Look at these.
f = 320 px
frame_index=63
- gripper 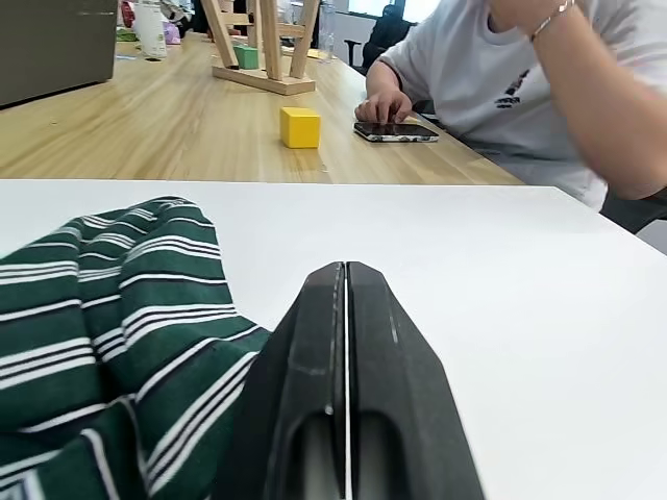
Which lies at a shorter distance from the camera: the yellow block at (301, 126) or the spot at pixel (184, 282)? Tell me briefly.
The spot at pixel (184, 282).
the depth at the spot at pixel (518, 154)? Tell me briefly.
The spot at pixel (518, 154) sits about 57.6 centimeters away.
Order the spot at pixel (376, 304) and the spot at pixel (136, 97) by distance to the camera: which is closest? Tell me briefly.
The spot at pixel (376, 304).
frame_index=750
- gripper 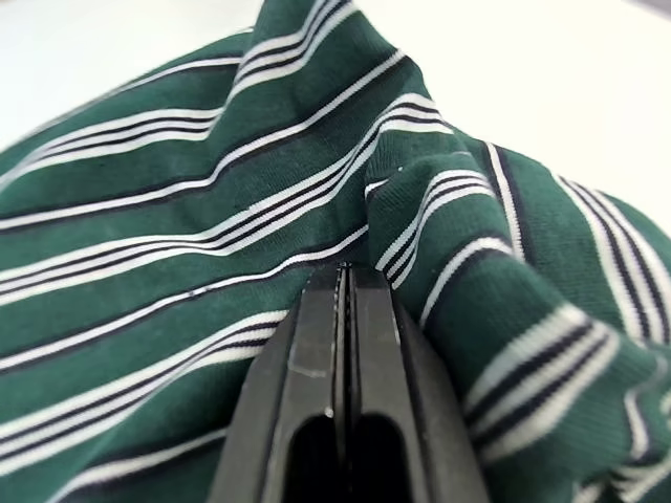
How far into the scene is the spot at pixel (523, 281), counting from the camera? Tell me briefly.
6.1 centimeters from the camera.
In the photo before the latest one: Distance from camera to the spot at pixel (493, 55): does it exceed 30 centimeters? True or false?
true
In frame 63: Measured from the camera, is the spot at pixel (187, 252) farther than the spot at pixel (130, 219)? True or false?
false
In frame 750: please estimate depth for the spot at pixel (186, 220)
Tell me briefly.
11.0 centimeters, roughly.
